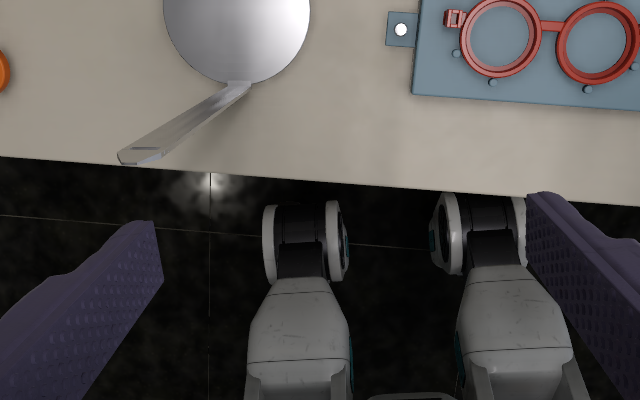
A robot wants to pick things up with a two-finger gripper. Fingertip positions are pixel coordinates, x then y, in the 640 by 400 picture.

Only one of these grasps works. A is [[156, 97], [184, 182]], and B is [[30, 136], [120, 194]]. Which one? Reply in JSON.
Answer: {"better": "A", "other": "misses"}

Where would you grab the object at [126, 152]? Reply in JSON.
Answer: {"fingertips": [[152, 114], [156, 172]]}

